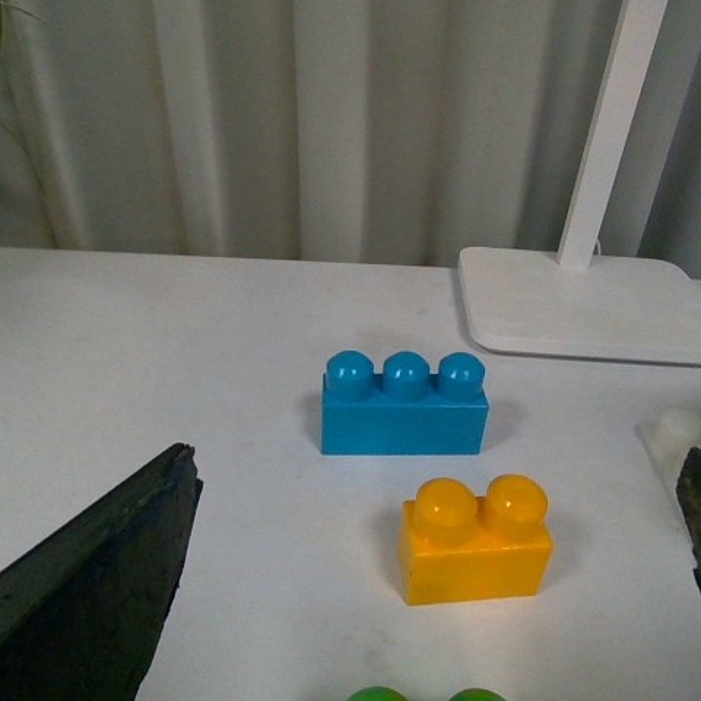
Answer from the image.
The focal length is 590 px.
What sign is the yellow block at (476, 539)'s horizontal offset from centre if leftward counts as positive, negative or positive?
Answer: negative
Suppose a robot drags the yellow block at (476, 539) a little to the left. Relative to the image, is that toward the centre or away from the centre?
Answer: toward the centre
